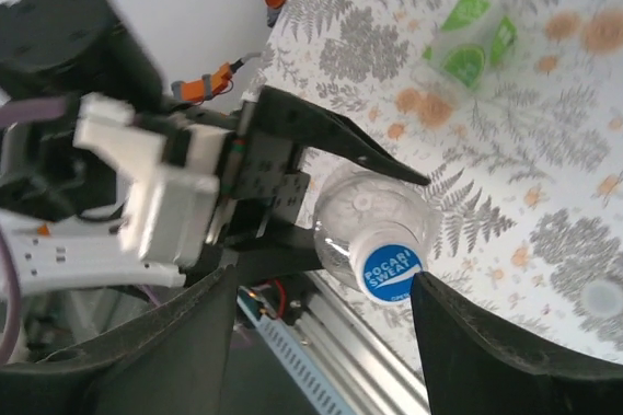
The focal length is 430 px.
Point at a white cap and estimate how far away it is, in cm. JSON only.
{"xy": [385, 258], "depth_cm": 17.2}
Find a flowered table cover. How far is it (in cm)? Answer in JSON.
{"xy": [551, 165], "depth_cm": 40.4}
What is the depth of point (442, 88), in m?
0.49
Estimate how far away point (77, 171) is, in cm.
26.5
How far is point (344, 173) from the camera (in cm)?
25.9
